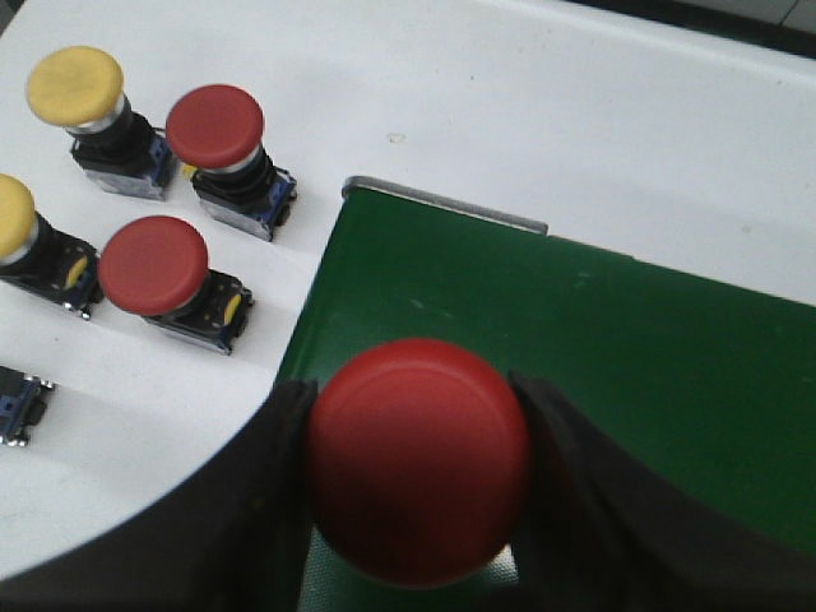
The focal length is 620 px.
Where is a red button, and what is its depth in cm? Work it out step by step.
Pixel: (154, 268)
Edges: (100, 266), (207, 266)
Size in the image = 207 - 100 = 107 px
True size ≈ 3.7 cm
Depth = focal length · true size / size in the image = 620 · 3.7 / 107 = 21.4 cm
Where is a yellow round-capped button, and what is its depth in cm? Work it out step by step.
Pixel: (74, 86)
Edges: (27, 98), (122, 73)
Size in the image = √((122 - 27)² + (98 - 73)²) = 98 px
True size ≈ 3.7 cm
Depth = focal length · true size / size in the image = 620 · 3.7 / 98 = 23.4 cm
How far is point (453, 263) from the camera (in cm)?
22.8
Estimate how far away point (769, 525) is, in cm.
19.8
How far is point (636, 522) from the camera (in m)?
0.072
